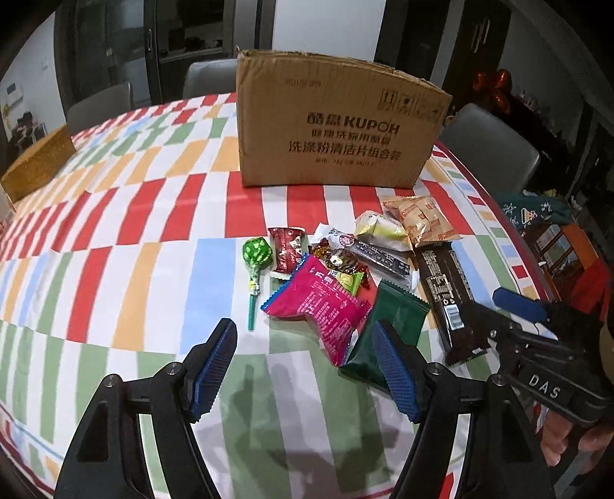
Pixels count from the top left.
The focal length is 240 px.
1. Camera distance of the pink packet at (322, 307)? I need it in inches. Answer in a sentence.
The estimated depth of the pink packet at (322, 307) from the camera is 6.2 in.
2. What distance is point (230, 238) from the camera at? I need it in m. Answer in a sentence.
Along the camera's viewing axis, point (230, 238) is 0.219 m out.
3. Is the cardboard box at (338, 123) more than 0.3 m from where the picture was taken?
Nope.
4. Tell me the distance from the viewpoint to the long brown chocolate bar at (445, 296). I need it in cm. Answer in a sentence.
From where the picture was taken, the long brown chocolate bar at (445, 296) is about 18.7 cm away.
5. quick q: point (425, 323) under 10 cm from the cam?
Nope.
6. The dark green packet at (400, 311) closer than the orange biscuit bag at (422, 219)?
Yep.
